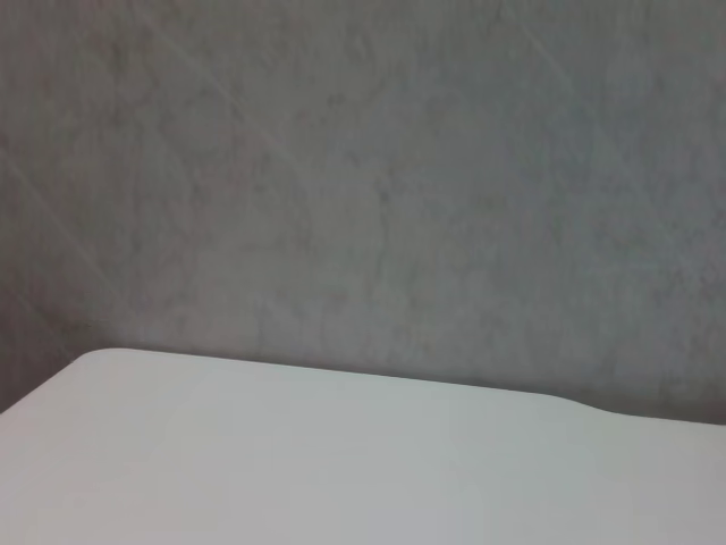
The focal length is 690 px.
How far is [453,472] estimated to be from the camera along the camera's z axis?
1.561 ft

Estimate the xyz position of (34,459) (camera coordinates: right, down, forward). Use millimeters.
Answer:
(-205, 117, 445)

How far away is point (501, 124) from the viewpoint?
55.1 centimetres

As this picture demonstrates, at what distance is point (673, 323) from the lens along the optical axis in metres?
0.589

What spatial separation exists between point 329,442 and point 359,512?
0.089 meters

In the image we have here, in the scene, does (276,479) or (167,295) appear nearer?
(276,479)

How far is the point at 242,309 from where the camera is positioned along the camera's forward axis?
628mm

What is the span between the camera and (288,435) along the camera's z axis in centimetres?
50.7

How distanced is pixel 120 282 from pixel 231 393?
15.8cm

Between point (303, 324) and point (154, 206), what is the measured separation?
16.7cm

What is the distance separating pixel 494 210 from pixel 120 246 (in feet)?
1.081

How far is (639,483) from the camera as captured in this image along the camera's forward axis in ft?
1.595

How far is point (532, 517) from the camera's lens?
0.432 metres

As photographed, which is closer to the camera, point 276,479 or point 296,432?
point 276,479

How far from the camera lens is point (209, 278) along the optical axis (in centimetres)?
62.1

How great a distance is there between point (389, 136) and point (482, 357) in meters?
0.212

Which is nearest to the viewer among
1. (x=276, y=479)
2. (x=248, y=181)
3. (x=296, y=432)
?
(x=276, y=479)

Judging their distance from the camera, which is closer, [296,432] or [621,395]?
[296,432]

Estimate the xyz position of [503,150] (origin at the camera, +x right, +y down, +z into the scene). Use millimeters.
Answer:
(119, -101, 557)

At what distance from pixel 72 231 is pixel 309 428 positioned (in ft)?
0.940

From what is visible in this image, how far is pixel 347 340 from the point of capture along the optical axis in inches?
24.70

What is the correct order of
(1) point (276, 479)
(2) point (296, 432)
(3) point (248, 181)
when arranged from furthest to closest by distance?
(3) point (248, 181) → (2) point (296, 432) → (1) point (276, 479)

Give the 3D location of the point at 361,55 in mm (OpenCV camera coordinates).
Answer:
(5, -174, 547)
